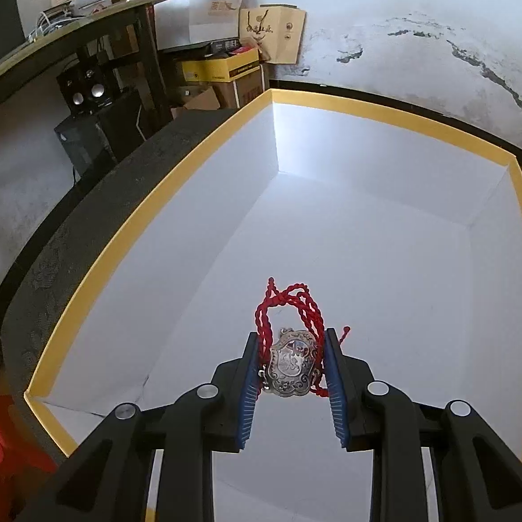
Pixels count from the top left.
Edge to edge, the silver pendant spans 2.2 centimetres.
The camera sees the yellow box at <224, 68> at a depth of 88.8 centimetres.
